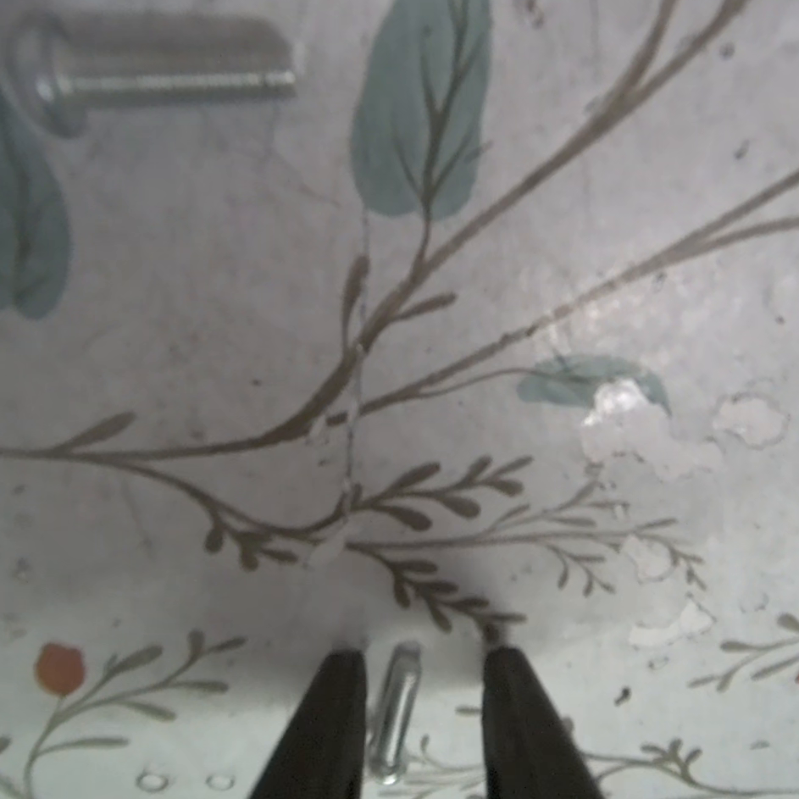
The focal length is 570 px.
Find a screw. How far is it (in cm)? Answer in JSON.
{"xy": [93, 59], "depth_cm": 5.6}
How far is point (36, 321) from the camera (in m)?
0.066
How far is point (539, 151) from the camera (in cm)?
6.4
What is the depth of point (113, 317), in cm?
6.6
